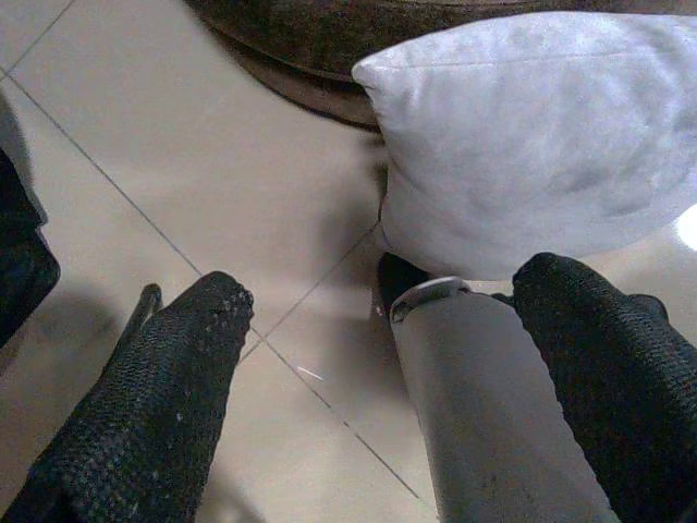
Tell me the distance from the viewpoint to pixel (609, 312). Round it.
7 centimeters from the camera.
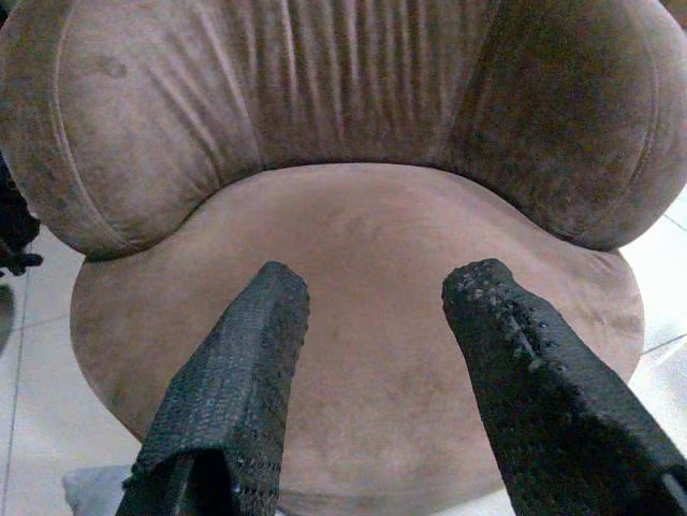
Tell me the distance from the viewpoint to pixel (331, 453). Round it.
44 centimeters from the camera.
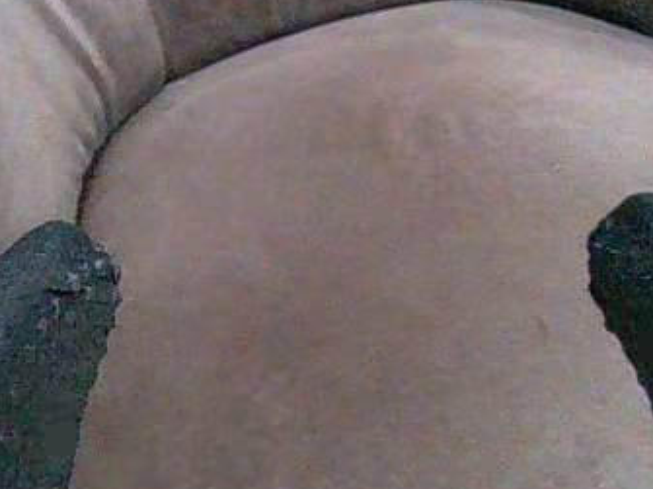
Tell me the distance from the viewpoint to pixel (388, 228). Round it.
54 centimeters from the camera.
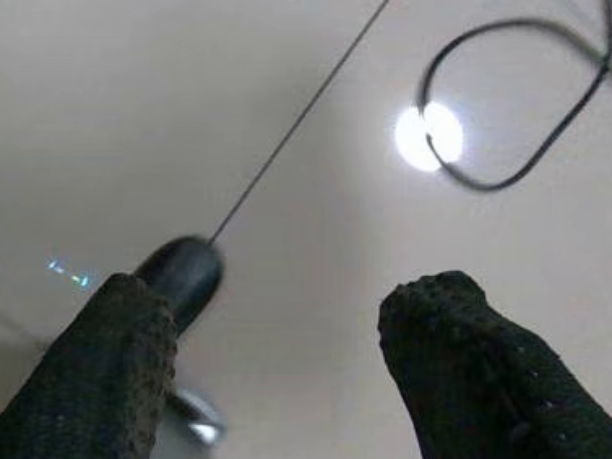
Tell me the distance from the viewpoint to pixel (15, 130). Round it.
56 centimeters from the camera.
